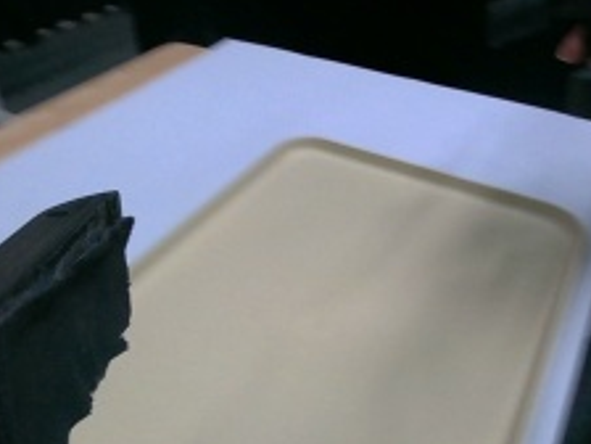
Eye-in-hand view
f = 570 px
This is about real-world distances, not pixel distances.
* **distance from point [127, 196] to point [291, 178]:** 0.138 meters
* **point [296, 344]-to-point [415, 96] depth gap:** 0.267 meters
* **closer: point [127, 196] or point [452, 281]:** point [452, 281]
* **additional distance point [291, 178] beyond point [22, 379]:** 0.426 meters
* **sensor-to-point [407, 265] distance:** 0.408 meters
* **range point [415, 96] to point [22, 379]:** 0.597 meters
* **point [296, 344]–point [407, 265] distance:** 0.105 meters
